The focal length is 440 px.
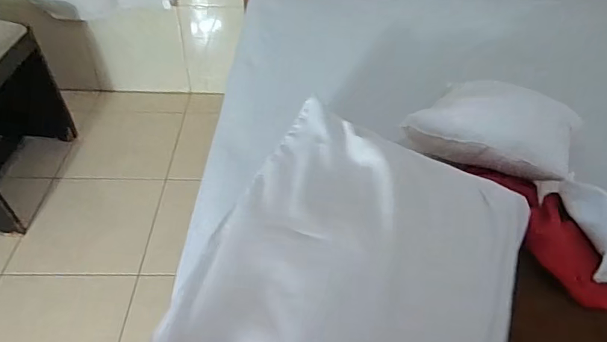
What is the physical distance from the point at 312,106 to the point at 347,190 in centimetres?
22.7

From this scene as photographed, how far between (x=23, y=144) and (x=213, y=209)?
119.9 cm

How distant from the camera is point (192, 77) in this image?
1998 mm

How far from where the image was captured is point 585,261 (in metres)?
0.64

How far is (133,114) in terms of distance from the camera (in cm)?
191.2

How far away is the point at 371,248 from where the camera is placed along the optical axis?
0.50 m

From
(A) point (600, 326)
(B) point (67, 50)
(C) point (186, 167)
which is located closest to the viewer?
(A) point (600, 326)

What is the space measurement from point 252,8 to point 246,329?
1.23 metres

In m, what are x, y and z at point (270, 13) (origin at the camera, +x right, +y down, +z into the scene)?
(-0.107, -0.505, 1.400)

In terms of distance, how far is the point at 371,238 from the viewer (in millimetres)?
507

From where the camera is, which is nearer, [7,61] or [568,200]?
[568,200]

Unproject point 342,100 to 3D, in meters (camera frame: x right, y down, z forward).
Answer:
(0.107, -0.196, 1.208)

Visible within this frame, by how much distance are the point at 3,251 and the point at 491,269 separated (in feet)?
4.81

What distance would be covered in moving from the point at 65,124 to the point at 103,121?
19.1 centimetres

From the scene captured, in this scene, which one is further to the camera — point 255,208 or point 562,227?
point 562,227

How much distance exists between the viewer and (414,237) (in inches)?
20.38

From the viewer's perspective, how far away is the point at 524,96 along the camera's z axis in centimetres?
81.2

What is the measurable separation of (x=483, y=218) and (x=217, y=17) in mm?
1576

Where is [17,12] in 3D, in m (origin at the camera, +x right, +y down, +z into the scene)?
(-1.162, -0.643, 1.775)

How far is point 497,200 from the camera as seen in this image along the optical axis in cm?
62.8

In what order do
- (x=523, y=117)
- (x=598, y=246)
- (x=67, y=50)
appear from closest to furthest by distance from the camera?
(x=598, y=246)
(x=523, y=117)
(x=67, y=50)

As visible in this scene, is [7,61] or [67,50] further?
[67,50]

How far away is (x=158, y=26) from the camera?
1807mm
